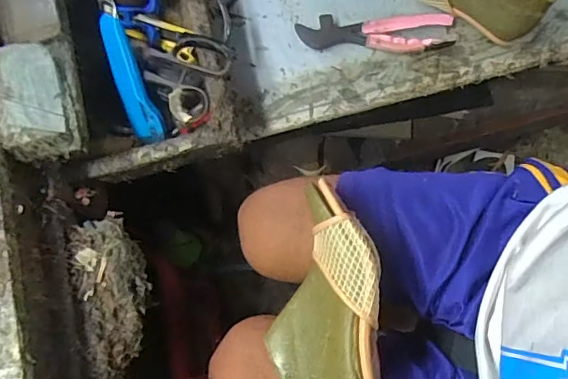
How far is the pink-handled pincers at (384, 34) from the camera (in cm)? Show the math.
Endpoints: (294, 30), (453, 27)
Actual size ≈ 20.4 cm
Apparent size = √((453 − 294)² + (30 − 27)²) = 159 px
Focal length ≈ 500 px
Depth = focal length × actual size ÷ apparent size = 500 × 20.4 ÷ 159 = 64.2 cm
